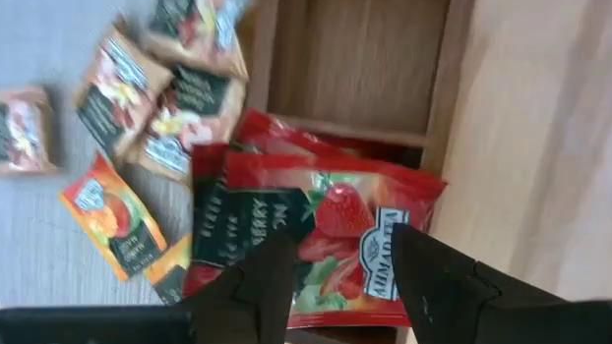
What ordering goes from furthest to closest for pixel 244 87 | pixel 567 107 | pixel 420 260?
pixel 244 87, pixel 567 107, pixel 420 260

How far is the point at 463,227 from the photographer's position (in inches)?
6.14

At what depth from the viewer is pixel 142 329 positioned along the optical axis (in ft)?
0.115

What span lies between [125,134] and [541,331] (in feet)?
0.736

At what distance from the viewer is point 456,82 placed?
0.146 metres

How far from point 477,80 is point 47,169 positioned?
0.928 feet

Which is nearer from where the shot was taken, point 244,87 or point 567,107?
point 567,107

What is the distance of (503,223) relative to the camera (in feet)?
0.493

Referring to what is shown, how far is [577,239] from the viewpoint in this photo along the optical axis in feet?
0.466

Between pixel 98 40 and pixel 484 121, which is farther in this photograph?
pixel 98 40

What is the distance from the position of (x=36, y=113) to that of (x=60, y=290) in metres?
0.137

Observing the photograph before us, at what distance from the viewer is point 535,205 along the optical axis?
0.145m

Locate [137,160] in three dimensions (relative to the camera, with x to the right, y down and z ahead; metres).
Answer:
(-0.108, -0.007, 0.204)

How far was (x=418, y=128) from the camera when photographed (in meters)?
0.156

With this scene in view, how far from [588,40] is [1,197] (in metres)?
0.387

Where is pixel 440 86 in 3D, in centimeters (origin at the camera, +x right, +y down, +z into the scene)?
(6.3, -4.0, 14.8)

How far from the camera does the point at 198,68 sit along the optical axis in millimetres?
185

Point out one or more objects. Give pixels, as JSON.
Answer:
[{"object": "top red strawberry packet", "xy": [336, 209]}]
